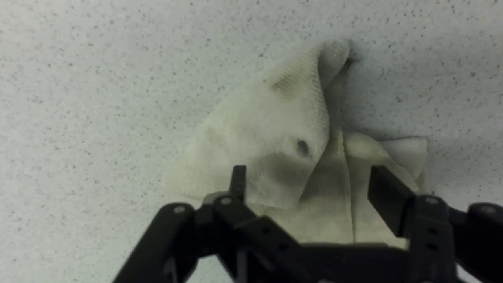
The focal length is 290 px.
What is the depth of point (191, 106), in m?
0.201
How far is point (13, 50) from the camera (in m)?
0.184
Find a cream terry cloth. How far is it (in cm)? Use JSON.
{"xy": [271, 130], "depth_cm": 18.6}
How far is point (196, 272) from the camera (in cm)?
26.9
